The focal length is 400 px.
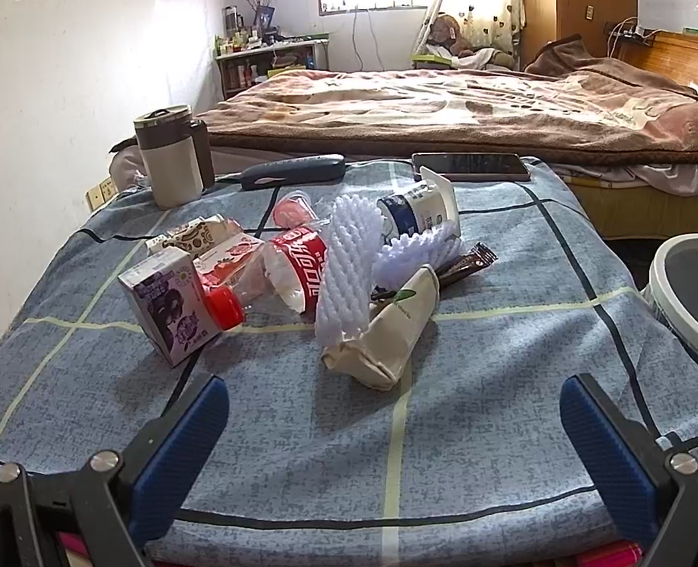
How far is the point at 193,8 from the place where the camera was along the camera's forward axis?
1918 millimetres

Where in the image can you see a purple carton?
(168, 308)

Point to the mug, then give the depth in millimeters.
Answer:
(171, 155), 482 millimeters

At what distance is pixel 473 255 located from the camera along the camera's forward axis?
0.316 meters

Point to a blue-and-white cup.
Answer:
[421, 210]

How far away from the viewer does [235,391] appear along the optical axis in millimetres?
250

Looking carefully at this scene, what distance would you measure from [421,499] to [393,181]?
1.345 ft

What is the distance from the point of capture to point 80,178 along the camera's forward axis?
131.6cm

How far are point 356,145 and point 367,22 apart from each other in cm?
228.8

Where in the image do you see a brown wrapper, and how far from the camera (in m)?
(467,263), 0.312 m

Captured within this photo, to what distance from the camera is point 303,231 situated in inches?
11.75

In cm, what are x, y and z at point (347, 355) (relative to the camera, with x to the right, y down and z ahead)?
(-0.1, 4.0, 22.1)

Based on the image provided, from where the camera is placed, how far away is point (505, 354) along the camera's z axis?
0.779 ft

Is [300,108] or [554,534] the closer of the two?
[554,534]

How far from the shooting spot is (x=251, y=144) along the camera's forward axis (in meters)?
0.823

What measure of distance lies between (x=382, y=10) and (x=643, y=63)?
1822mm

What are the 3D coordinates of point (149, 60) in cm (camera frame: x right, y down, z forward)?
(-105.5, -110.9, 163.8)

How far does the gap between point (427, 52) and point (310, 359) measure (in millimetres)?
2729

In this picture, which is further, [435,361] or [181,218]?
[181,218]

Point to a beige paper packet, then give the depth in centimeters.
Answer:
(392, 334), 23.0 centimeters

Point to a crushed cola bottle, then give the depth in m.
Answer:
(295,269), 0.278 m

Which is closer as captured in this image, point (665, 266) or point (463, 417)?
point (463, 417)

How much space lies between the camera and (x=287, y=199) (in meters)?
0.402
